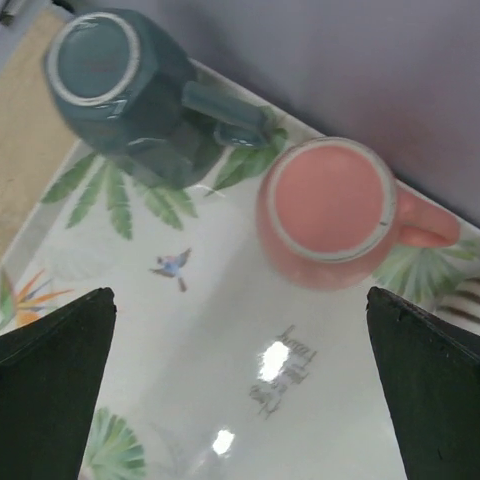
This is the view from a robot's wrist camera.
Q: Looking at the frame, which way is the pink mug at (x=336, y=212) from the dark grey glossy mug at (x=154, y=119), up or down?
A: Down.
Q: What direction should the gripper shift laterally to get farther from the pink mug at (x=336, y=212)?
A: Left.
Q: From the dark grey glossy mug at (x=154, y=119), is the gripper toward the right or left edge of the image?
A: Right.
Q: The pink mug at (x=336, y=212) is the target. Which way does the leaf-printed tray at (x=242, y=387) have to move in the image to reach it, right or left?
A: Right.
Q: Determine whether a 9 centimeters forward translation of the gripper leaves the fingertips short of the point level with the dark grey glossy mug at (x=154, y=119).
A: Yes.
